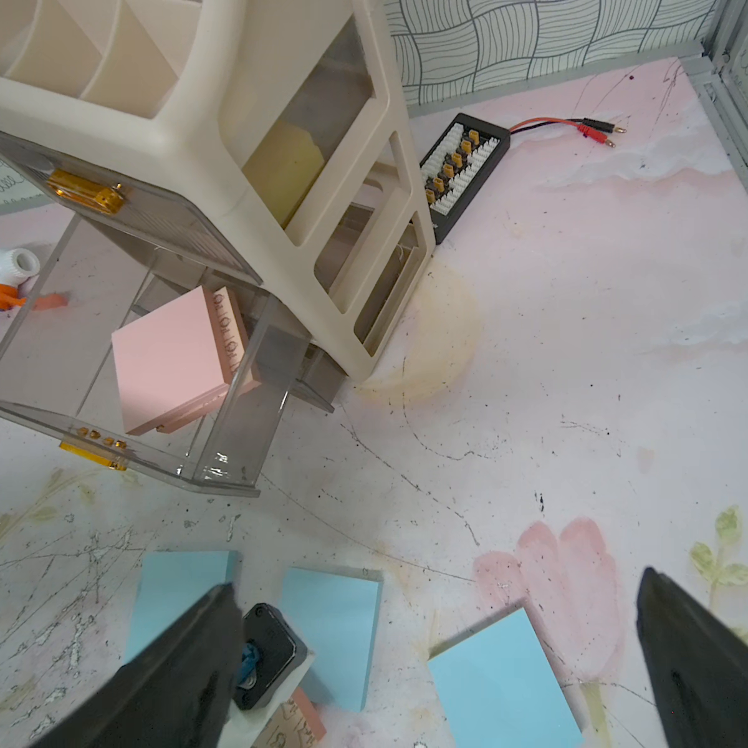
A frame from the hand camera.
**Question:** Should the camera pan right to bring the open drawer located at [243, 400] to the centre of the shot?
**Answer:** No

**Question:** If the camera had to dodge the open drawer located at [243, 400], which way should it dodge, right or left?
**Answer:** Right

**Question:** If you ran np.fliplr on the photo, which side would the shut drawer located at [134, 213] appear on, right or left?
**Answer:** Right

